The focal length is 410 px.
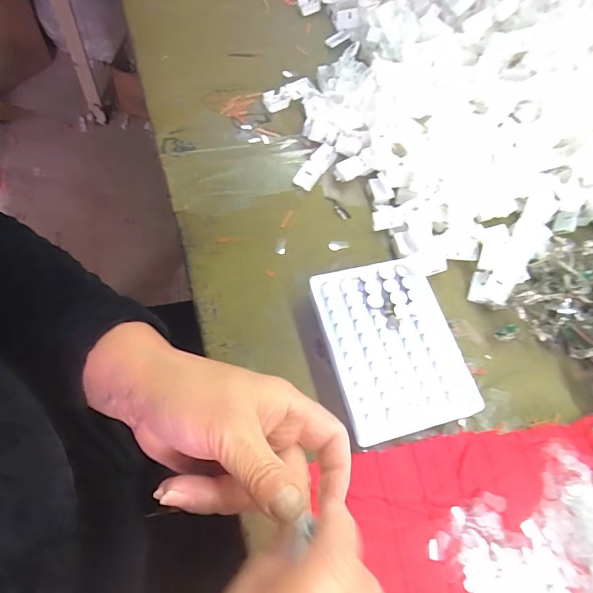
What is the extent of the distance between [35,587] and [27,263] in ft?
0.62

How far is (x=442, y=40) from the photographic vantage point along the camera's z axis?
43.9cm

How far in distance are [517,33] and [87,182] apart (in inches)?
48.27

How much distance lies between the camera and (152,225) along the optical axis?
1.31m

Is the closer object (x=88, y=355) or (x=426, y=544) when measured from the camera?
(x=88, y=355)

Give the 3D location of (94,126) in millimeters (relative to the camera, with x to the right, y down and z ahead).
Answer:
(-640, -538, 1307)

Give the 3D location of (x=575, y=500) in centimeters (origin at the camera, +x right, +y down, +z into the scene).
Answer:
(19.8, 14.5, 29.3)

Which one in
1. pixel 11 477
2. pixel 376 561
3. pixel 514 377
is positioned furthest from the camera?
pixel 514 377

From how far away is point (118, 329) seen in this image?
0.787 ft

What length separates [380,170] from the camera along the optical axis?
40.1 cm

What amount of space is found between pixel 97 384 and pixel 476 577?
0.875 ft

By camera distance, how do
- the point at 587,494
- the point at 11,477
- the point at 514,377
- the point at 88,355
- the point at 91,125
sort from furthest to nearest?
the point at 91,125 → the point at 514,377 → the point at 587,494 → the point at 88,355 → the point at 11,477

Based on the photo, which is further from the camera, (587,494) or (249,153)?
(249,153)

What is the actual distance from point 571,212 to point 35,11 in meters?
1.52

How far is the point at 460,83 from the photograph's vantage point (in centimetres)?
43.4

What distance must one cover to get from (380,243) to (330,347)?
0.419ft

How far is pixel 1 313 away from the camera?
0.750ft

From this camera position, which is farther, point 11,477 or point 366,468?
point 366,468

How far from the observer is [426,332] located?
0.32m

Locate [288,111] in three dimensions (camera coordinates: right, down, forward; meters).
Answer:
(-0.009, -0.200, 0.445)

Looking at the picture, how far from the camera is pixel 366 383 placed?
29.9 centimetres

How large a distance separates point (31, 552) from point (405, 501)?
217mm

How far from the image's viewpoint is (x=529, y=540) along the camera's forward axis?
27.9 cm
